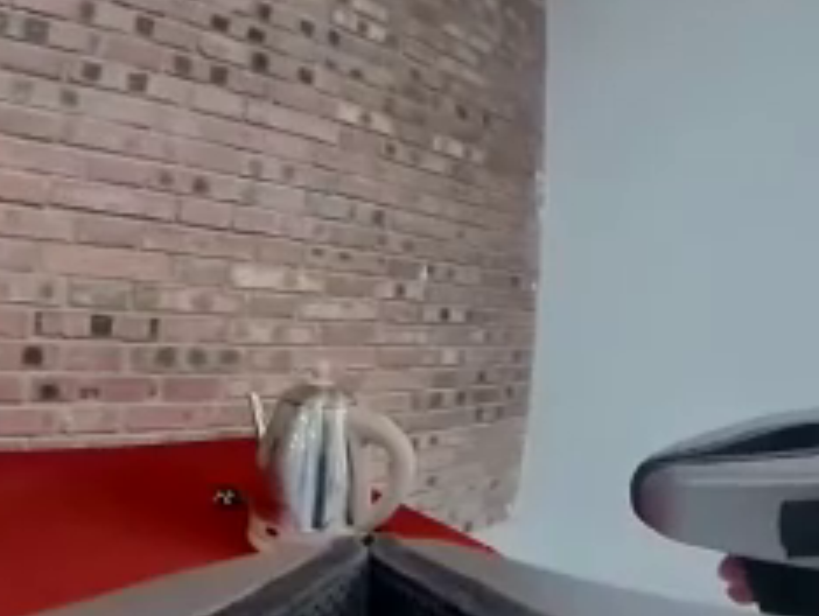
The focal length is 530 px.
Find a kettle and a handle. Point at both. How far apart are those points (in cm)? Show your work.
Kettle: pixel (313, 491), depth ≈ 61.4 cm
Handle: pixel (365, 428), depth ≈ 61.4 cm
Difference across the image ≈ 10.2 cm
Depth difference = 61.4 - 61.4 = 0.0 cm
Straight-line distance = sqrt(difference across the image^2 + depth difference^2) = sqrt(10.2^2 + 0.0^2) = 10.2 cm
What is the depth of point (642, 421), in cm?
138.2
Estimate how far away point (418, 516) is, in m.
0.73
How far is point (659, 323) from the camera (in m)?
1.37
